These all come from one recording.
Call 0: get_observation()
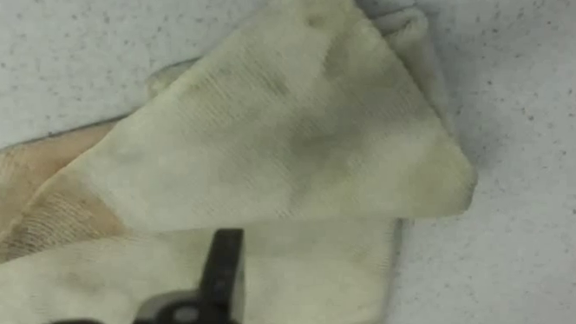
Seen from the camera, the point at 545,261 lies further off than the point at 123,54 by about 13.1 cm.
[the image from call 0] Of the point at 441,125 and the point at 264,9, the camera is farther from the point at 441,125.
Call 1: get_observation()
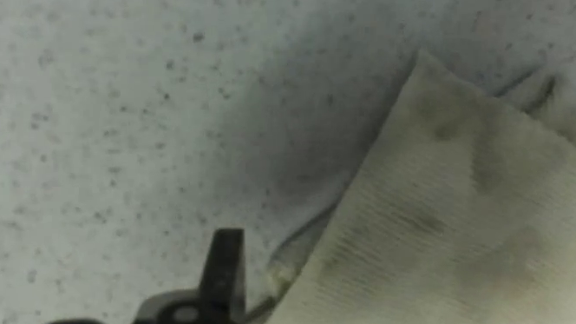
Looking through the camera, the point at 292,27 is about 16.5 cm away.
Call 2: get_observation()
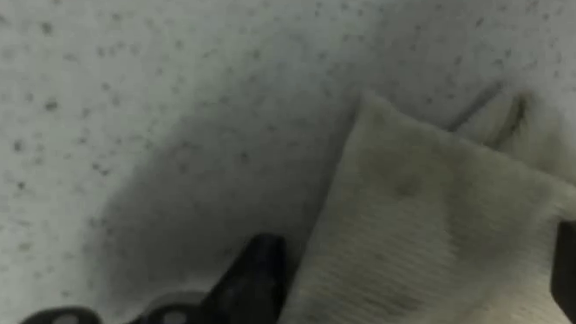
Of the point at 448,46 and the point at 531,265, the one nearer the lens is the point at 448,46.
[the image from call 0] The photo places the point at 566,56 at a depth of 28.3 cm.
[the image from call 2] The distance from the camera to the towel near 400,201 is 16.0 cm.
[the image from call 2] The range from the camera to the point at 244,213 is 14.7 cm.
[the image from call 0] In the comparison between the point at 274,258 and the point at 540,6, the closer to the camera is the point at 540,6.
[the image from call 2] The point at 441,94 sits 15.9 cm from the camera.
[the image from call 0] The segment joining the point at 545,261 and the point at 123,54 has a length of 26.3 cm.
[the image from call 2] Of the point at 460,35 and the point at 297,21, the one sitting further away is the point at 460,35.
